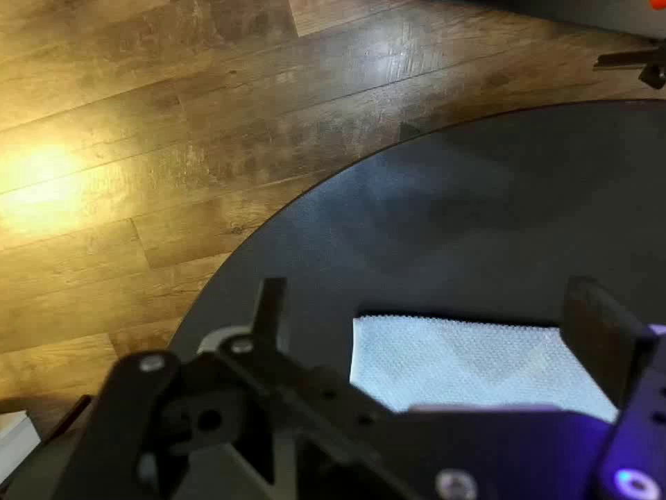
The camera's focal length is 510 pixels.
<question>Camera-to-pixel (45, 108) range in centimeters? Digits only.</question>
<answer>130</answer>
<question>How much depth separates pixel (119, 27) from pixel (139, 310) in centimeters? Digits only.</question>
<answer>26</answer>
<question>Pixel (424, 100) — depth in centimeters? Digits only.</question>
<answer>117</answer>
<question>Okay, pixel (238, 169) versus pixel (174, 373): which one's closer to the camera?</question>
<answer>pixel (174, 373)</answer>
